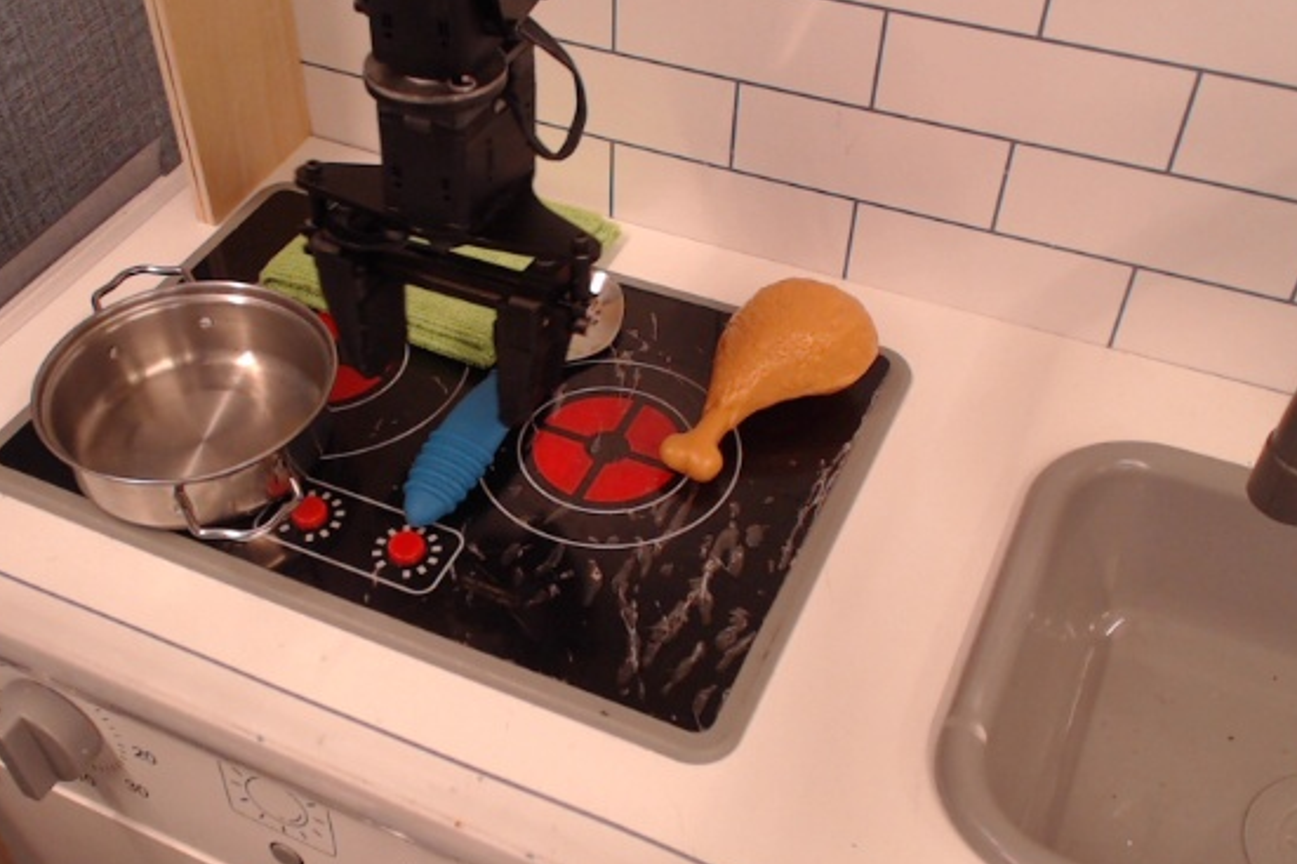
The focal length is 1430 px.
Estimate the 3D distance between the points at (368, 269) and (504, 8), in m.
0.10
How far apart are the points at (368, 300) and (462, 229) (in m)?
0.06
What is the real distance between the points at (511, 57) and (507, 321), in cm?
7.5
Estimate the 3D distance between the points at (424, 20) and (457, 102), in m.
0.02
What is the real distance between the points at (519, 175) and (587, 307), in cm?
4.8
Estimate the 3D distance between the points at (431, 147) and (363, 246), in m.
0.05
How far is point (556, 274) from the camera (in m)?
0.42
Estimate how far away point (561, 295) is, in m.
0.43
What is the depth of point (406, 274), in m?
0.45
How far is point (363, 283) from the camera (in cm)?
45.4
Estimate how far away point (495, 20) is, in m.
0.39
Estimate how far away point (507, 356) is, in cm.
43.2
